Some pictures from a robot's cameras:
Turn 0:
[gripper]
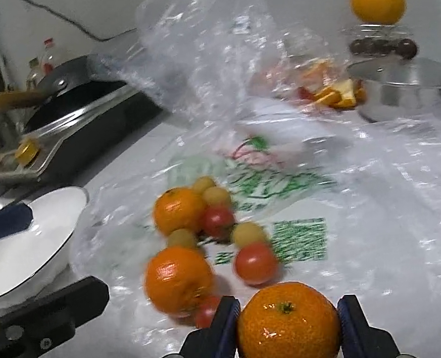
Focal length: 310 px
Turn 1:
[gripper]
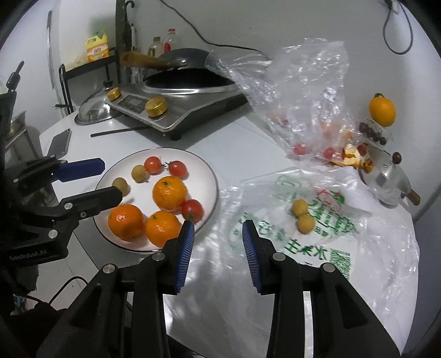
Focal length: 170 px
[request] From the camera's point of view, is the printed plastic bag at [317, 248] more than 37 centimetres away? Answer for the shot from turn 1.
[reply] No
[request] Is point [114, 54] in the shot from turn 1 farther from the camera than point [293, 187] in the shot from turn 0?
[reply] Yes
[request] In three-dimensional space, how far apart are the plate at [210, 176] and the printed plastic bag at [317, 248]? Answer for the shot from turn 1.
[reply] 18.4 centimetres
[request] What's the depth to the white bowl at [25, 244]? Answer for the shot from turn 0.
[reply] 32.5 centimetres
